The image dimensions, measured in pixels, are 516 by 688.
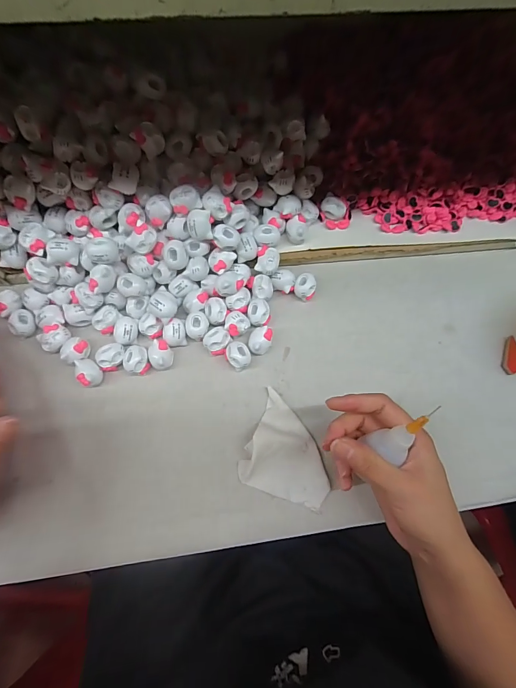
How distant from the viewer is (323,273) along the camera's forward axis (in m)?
0.349

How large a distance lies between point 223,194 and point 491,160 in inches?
11.22

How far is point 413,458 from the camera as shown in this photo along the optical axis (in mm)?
237

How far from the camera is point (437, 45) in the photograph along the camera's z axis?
14.28 inches

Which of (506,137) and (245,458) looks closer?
(245,458)

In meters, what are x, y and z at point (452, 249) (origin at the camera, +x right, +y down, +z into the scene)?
(0.203, -0.099, 0.355)

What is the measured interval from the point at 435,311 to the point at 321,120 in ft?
0.731

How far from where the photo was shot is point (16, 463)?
28.2 cm

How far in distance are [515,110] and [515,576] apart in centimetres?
64.9

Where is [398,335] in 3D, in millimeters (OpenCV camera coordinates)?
(139, -8, 335)

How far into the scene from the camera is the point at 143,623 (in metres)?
0.329

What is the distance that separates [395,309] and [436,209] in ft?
0.367

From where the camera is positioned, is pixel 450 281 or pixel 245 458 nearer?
pixel 245 458

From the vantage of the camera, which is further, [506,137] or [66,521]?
[506,137]

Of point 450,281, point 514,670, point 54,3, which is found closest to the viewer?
point 54,3

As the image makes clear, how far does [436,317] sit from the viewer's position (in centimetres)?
34.3

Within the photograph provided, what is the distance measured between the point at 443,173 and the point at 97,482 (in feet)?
1.451

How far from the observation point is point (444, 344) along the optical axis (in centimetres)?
33.4

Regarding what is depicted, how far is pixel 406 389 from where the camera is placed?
324mm

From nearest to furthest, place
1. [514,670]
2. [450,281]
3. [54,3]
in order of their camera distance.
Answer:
[54,3] < [514,670] < [450,281]

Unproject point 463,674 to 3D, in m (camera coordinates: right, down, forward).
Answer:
(0.152, 0.244, 0.251)

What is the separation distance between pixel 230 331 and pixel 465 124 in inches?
13.17

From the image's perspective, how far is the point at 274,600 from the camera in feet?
1.044
